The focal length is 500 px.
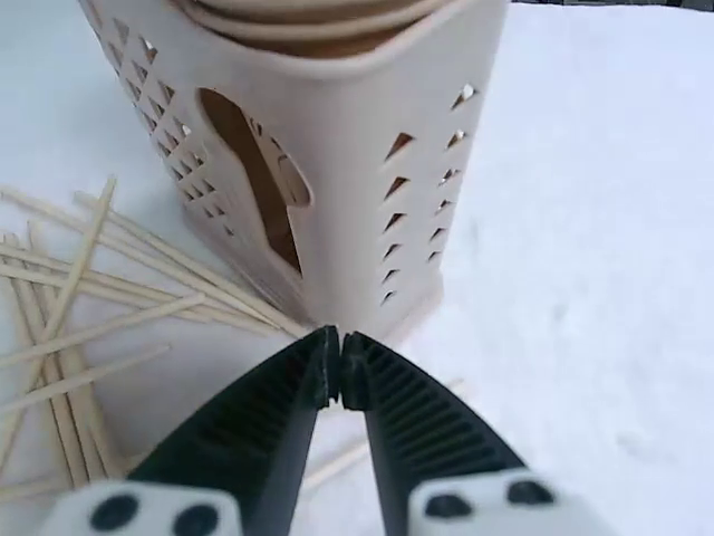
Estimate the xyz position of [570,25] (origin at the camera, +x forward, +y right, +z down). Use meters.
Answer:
(0.381, 0.153, -0.183)

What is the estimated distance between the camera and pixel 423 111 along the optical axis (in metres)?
0.127

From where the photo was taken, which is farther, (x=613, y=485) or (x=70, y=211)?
(x=70, y=211)

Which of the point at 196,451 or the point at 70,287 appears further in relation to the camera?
the point at 70,287

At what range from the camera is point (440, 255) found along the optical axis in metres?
0.215

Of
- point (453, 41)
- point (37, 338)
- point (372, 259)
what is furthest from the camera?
point (37, 338)

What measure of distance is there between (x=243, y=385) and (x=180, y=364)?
0.474 ft

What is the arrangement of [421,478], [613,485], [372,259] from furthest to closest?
1. [613,485]
2. [372,259]
3. [421,478]

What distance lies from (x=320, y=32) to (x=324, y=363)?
0.247ft

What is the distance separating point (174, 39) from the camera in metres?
0.130

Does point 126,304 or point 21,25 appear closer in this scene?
point 126,304

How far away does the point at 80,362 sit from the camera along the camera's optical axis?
0.781 feet

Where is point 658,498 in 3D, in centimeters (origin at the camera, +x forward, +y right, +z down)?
(20.4, 11.8, 9.3)

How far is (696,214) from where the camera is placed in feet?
0.933

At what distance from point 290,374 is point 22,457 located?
17.3 centimetres

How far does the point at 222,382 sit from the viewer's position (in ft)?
0.761

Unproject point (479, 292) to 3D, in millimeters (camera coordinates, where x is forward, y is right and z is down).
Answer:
(258, 57, 12)

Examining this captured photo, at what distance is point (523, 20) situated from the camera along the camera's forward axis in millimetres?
386

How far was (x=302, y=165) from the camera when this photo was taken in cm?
12.9

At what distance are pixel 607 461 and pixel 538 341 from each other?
5.8 cm

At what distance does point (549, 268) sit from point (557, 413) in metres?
0.077

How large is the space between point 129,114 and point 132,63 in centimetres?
18.3

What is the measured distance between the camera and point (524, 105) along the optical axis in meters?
0.335
